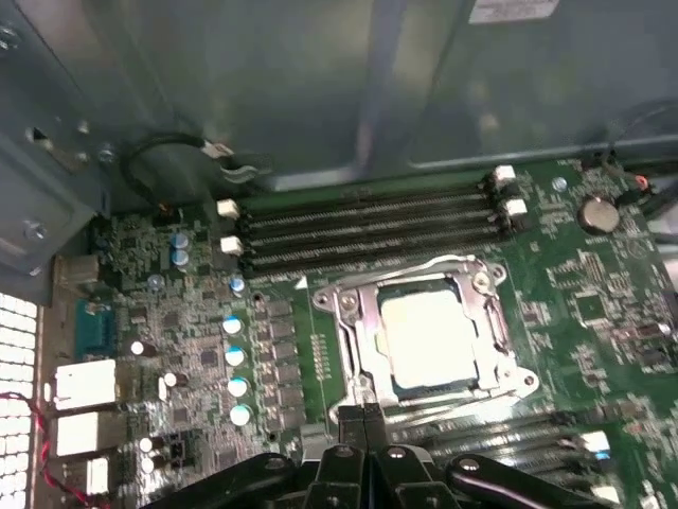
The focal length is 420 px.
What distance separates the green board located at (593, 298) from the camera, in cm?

about 22.1 cm

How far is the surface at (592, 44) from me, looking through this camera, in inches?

about 6.4 in

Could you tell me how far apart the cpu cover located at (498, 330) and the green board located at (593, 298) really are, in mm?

about 60 mm

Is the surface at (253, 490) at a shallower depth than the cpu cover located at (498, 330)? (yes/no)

yes

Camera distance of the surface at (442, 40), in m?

about 0.150 m

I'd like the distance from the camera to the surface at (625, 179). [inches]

about 9.4 in

